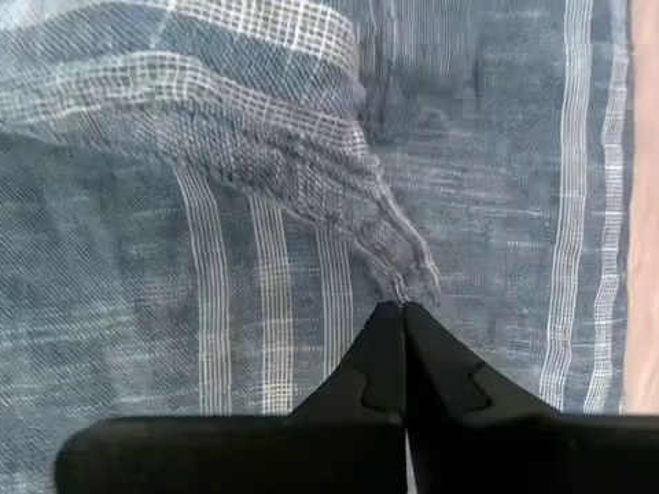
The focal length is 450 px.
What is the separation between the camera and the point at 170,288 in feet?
0.391

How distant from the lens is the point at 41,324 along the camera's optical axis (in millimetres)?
116

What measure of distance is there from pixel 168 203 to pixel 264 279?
3.1cm

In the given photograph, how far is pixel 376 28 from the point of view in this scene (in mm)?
121

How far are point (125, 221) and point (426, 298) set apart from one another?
3.31 inches

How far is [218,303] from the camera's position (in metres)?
0.121

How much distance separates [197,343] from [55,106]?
0.065m

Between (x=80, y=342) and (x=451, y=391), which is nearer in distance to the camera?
(x=451, y=391)

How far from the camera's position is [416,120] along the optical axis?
12.9cm

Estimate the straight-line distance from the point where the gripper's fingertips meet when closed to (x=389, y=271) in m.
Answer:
0.021

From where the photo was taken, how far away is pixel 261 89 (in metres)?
0.105

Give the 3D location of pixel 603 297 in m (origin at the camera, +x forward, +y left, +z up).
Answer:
(0.140, -0.090, -0.016)

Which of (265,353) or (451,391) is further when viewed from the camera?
(265,353)

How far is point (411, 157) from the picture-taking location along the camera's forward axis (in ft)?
0.427

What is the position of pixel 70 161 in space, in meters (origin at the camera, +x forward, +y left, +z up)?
(0.113, 0.063, 0.021)

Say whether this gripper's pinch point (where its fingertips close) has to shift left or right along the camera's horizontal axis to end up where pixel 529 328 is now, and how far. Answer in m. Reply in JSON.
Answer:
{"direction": "right", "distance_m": 0.046}

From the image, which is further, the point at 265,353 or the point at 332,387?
the point at 265,353

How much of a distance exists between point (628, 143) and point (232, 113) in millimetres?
125

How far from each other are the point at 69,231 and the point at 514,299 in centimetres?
12.7

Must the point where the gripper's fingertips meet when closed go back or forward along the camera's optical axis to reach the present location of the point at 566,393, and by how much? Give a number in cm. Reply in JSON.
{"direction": "forward", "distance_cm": 3.3}

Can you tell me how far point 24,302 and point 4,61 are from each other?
0.057 meters

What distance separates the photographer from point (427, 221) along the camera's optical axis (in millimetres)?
130

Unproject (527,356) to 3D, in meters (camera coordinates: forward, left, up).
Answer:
(0.138, -0.063, -0.035)

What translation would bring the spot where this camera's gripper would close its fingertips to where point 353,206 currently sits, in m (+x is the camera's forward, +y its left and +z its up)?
(0.010, 0.011, 0.030)

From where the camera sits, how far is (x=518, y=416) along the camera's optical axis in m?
0.056
